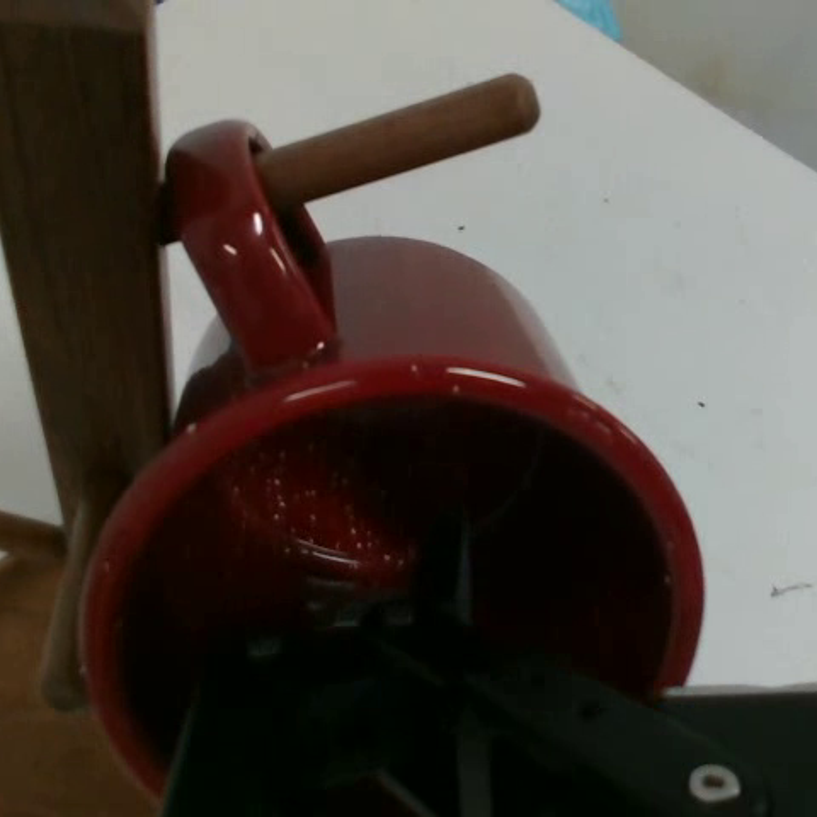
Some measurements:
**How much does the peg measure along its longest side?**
0.045 metres.

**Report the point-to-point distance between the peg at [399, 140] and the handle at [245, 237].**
0.027 metres.

